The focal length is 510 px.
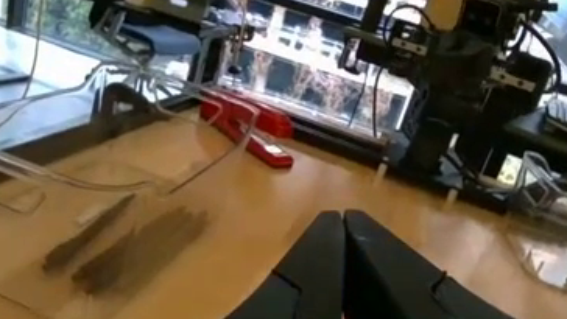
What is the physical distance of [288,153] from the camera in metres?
0.73

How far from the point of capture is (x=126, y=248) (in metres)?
0.38

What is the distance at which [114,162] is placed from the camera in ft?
1.81

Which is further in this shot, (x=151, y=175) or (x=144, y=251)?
(x=151, y=175)

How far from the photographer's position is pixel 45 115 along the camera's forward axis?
56.5cm

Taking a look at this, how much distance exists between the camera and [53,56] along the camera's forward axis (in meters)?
3.58

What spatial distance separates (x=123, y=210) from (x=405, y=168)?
0.48 metres

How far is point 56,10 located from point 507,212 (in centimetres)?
359.7

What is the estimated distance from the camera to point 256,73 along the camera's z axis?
3.26 metres

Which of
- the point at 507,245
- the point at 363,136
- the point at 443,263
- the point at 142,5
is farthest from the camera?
the point at 142,5

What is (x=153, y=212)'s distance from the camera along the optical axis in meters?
0.41

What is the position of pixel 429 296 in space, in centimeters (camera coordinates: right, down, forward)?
(1.9, 1.8, 6.7)

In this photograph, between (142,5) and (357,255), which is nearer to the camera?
(357,255)

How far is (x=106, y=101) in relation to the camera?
64.6cm

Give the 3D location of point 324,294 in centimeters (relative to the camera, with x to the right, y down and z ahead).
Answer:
(0.6, 1.8, 6.8)

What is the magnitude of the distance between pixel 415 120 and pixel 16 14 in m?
3.66

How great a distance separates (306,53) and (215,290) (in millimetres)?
2828

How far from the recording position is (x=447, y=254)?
22.29 inches

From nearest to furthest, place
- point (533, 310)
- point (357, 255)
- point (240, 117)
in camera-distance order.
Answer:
point (357, 255)
point (533, 310)
point (240, 117)

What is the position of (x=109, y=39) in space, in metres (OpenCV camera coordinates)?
(-1.186, -0.821, 3.457)

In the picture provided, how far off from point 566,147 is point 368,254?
106.7cm

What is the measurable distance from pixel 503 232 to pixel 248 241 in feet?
1.26

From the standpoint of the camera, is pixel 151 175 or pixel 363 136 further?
pixel 363 136
